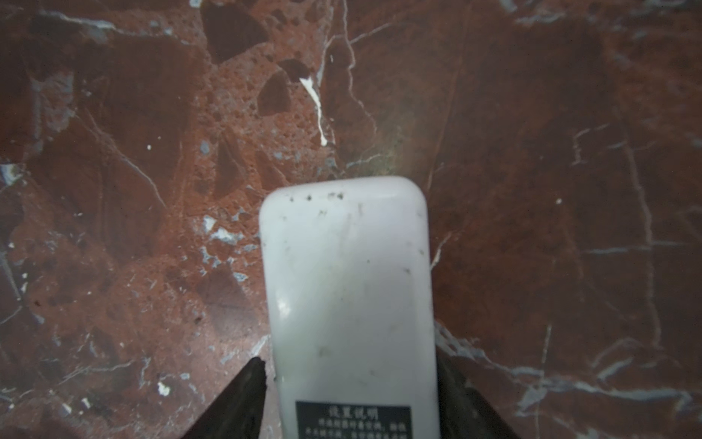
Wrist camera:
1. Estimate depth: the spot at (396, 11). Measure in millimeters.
98 millimeters
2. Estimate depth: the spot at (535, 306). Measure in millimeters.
93 millimeters
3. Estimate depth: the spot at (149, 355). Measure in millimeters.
111 millimeters
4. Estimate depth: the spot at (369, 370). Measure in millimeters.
73 millimeters
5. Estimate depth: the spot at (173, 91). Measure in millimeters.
110 millimeters
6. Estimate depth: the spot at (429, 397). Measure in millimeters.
73 millimeters
